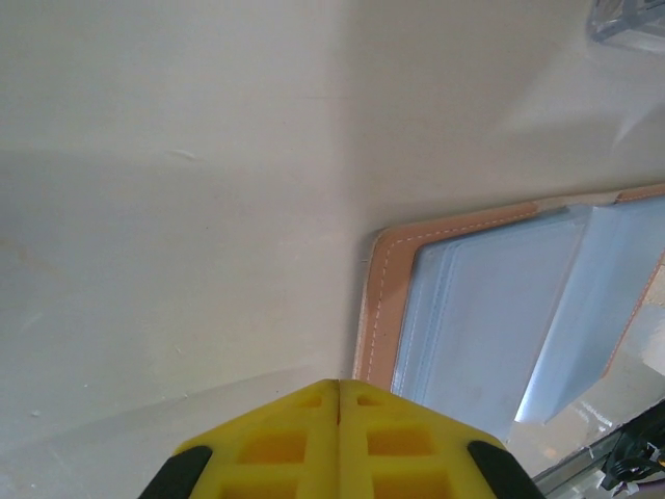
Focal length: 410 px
**Is point (210, 86) less than 3 cm out from the lens? Answer in JSON.**
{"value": false}

**depth from camera for point (264, 76)
[centimeters] Answer in JSON.**
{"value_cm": 6.9}

**How far does point (209, 226) lie from the point of view of this shot? [centimeters] Answer in JSON.**
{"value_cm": 7.6}

**depth check: point (60, 204) vs point (310, 294), which is farther
Answer in JSON.**
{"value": "point (310, 294)"}

**What depth would a depth sensor at the camera report for point (294, 124)? [centimeters] Answer in JSON.**
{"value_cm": 7.6}

